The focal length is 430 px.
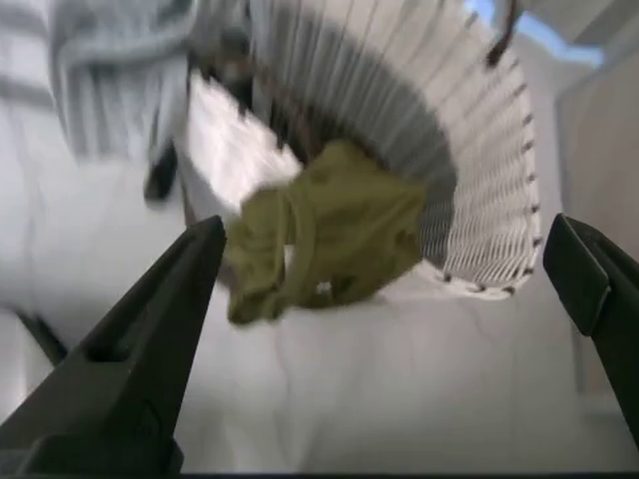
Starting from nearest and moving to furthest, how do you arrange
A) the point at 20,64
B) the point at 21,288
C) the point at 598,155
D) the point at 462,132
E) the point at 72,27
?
1. the point at 72,27
2. the point at 462,132
3. the point at 21,288
4. the point at 20,64
5. the point at 598,155

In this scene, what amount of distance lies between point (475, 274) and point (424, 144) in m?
0.242

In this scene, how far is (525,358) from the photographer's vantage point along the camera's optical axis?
2.772 ft

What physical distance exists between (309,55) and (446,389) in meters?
0.622

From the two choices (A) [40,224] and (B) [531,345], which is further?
(B) [531,345]

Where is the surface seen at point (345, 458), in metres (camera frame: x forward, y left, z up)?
(0.710, -0.044, -0.362)

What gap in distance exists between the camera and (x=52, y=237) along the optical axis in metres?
0.707

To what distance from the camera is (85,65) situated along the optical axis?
317mm

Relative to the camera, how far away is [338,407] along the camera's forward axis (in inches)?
28.88

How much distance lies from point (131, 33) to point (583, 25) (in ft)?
4.054

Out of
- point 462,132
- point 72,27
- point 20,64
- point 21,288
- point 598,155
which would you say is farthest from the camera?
point 598,155

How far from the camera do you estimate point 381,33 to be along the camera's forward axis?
53.2 cm

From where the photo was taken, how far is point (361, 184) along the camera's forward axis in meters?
0.279

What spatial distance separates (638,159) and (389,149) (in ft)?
1.944

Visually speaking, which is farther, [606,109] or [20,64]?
[606,109]

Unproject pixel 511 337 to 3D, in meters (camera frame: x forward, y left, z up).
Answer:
(0.852, -0.394, -0.200)

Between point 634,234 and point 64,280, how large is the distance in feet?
3.405

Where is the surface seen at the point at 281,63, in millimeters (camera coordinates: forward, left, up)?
(640, 55, 260)

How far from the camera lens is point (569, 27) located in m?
1.117

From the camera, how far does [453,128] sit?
56.2 cm

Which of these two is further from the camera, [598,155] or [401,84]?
[598,155]

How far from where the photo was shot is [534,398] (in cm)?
82.3

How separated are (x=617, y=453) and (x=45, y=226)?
1141mm
